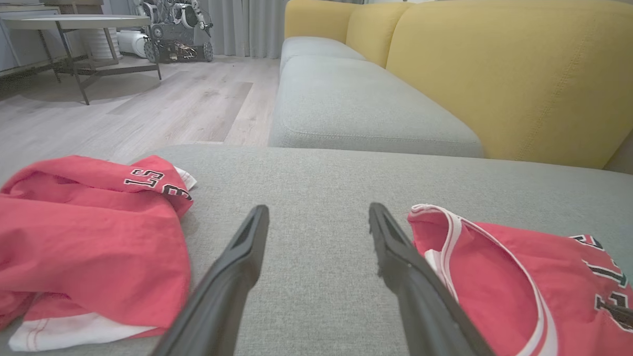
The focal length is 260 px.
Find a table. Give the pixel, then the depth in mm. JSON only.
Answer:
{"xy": [70, 23], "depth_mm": 1386}

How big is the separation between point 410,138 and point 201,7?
10.870 feet

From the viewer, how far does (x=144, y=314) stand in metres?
0.171

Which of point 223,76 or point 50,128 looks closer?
point 50,128

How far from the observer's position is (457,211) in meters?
0.307

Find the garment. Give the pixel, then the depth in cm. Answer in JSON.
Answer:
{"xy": [506, 273], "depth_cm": 20.6}

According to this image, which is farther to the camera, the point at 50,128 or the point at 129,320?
the point at 50,128

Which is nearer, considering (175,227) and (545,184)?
(175,227)

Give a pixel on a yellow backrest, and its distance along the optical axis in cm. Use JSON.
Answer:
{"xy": [506, 67], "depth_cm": 67.3}

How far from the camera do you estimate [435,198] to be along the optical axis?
331 mm

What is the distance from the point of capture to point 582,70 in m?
0.521

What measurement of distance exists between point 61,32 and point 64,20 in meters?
0.068

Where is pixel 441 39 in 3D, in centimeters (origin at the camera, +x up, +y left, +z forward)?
(52.9, -47.8, 98.2)

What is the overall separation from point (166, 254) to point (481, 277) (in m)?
0.254

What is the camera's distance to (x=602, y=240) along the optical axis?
0.282 meters

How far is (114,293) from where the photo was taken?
0.171 meters

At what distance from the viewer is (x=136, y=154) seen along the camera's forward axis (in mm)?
1115

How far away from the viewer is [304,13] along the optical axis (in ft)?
8.494

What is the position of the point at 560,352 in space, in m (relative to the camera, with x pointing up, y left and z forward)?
(-0.109, -0.153, 0.145)

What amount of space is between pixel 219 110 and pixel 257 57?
2.213m
